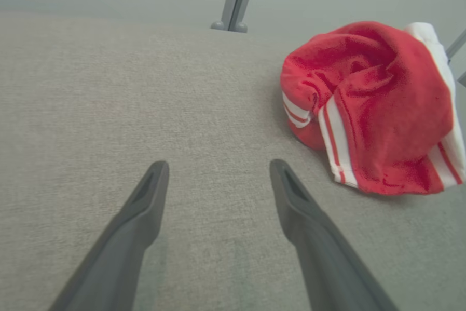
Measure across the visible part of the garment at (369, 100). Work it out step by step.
Actual span ≈ 14.5 cm
Edges: (357, 22), (385, 195)
Span in pixels = √((385 − 357)² + (195 − 22)²) = 175 px
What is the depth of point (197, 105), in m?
0.23
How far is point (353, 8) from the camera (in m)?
0.78
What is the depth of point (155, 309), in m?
0.13
